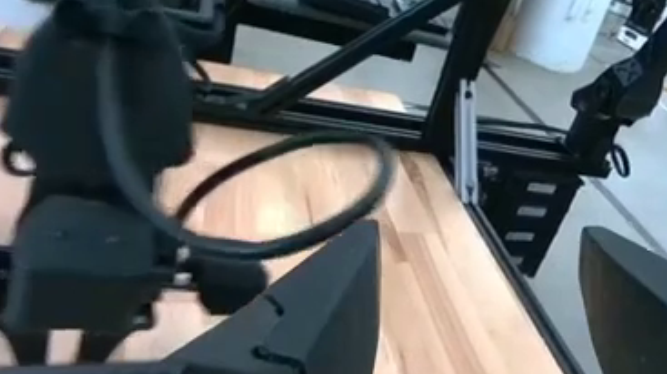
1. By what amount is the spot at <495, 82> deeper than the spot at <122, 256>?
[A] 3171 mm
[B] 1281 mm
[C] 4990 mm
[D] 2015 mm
A
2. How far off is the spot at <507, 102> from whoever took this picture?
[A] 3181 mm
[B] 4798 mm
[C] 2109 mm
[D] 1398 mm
A
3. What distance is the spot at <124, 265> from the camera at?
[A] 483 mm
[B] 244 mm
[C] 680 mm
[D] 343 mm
B
